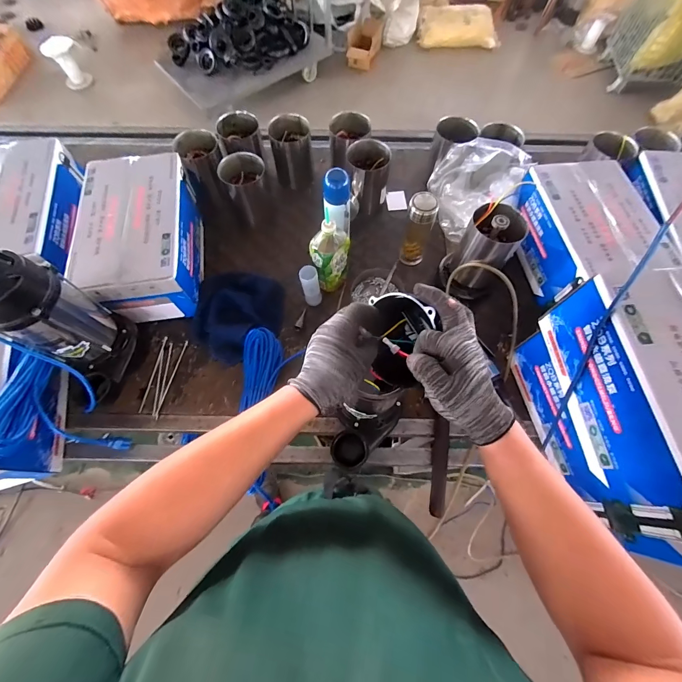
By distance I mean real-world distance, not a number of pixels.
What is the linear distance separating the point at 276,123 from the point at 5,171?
2.278ft

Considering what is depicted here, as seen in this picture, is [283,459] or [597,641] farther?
[283,459]

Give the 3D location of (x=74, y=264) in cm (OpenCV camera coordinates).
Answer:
(-57.9, -16.5, 70.1)

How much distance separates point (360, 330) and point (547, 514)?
0.290m

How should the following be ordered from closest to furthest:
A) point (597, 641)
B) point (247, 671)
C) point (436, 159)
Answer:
point (247, 671), point (597, 641), point (436, 159)

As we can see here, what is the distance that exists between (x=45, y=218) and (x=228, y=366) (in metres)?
0.559

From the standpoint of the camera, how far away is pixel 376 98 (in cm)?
227.8

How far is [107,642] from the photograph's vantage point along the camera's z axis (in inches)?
8.83

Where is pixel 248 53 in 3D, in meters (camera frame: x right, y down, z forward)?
(-0.624, -1.949, 2.191)

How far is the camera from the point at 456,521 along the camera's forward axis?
4.484 feet

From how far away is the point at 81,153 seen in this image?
104.9 centimetres

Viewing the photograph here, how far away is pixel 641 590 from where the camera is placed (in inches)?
11.08

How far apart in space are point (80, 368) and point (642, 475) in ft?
3.313

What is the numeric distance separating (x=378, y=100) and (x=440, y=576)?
2.720 m

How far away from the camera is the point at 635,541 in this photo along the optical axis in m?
0.472

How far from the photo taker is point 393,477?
4.651ft

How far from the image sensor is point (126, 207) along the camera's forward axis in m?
0.772

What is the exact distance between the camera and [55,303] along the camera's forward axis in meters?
0.562

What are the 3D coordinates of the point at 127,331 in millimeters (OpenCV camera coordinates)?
(-483, -22, 730)

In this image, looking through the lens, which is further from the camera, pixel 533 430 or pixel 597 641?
pixel 533 430

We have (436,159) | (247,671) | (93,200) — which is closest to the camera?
(247,671)

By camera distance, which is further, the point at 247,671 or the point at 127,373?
the point at 127,373

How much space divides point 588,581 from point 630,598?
0.029m
